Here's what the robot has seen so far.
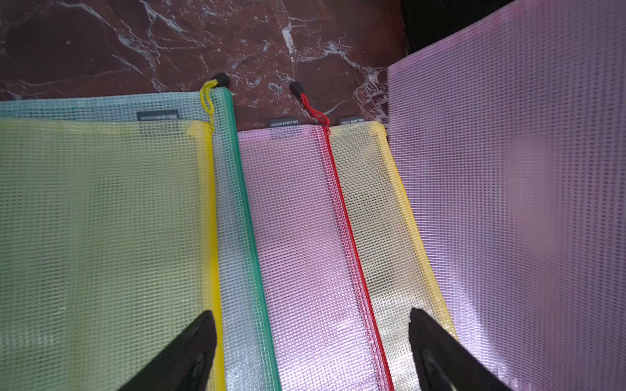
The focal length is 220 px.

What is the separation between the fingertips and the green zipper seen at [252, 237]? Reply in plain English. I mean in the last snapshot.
Around 0.124 meters, I'd say.

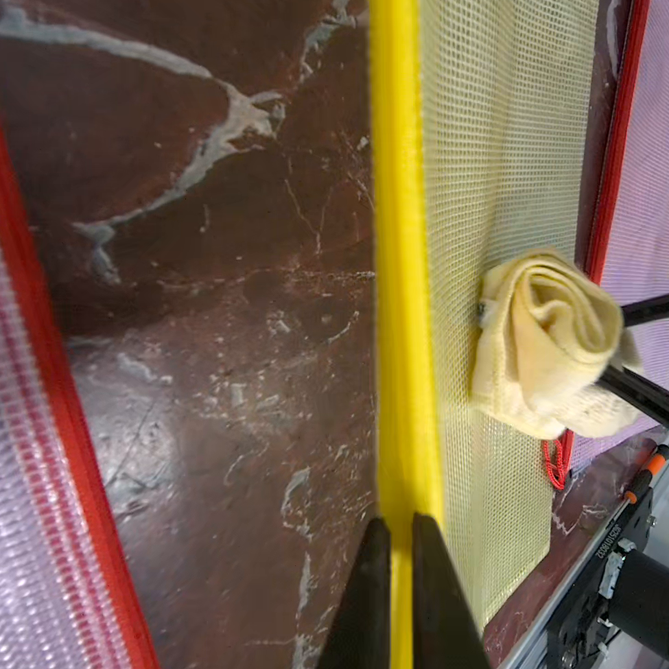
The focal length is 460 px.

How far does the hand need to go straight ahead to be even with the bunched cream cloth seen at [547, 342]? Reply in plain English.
Around 0.095 meters forward.

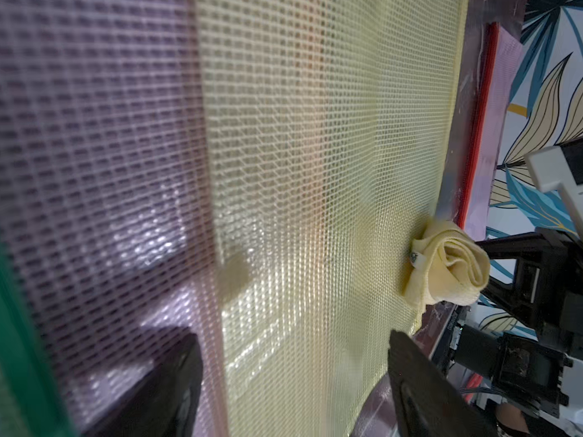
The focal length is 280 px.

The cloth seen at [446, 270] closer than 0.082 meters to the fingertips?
nope

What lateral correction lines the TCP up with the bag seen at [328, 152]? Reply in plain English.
0.016 meters right, approximately.

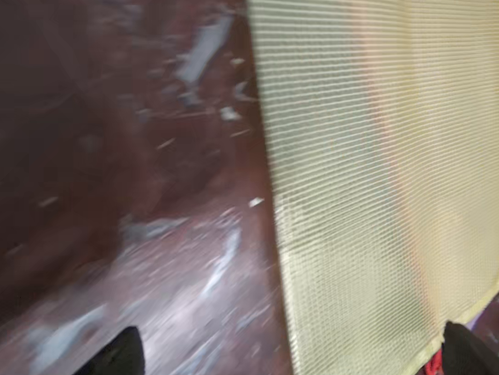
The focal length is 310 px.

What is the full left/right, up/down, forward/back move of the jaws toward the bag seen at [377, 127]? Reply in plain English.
Looks like 0.052 meters right, 0.021 meters up and 0.112 meters forward.

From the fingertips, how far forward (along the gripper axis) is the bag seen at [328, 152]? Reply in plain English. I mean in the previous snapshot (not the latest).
Approx. 0.059 meters.

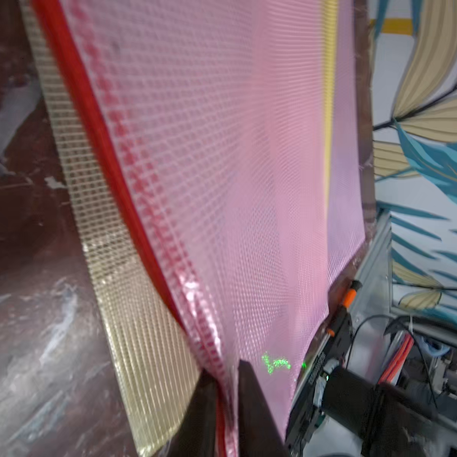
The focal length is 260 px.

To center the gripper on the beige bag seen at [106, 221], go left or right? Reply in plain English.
Easy: left.

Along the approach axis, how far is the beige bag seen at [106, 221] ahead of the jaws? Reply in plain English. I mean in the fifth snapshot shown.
The beige bag seen at [106, 221]: 0.049 meters.

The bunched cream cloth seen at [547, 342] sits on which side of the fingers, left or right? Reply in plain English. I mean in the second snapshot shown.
Easy: right.

